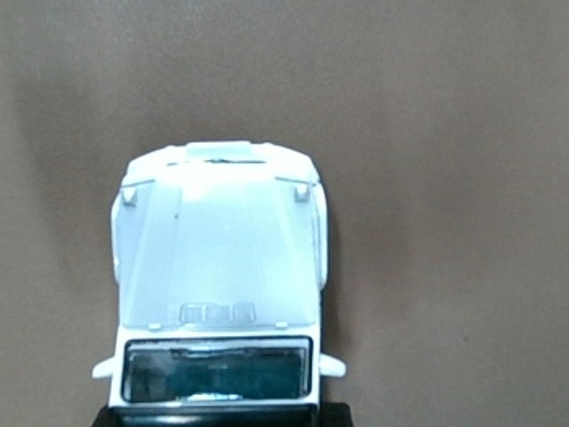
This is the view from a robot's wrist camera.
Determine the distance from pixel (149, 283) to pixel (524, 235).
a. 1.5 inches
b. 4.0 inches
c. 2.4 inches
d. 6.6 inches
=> b
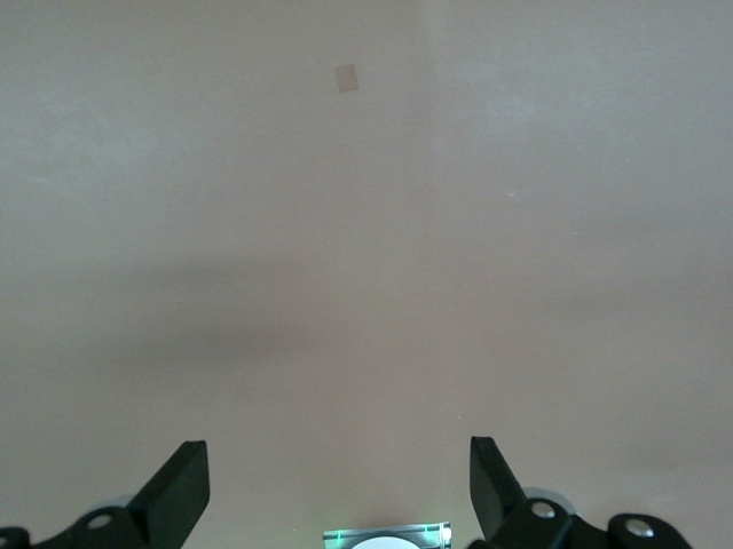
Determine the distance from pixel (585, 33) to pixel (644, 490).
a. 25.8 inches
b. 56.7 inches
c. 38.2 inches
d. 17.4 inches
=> a
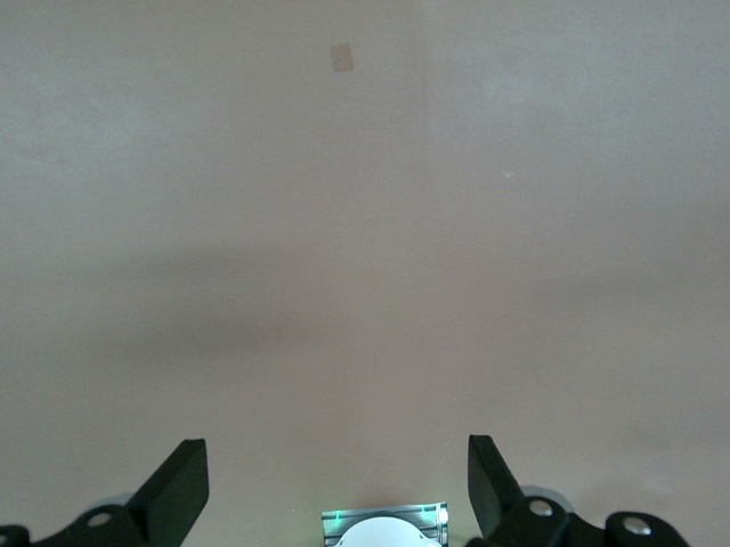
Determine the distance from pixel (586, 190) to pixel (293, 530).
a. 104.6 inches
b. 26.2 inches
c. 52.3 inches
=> b
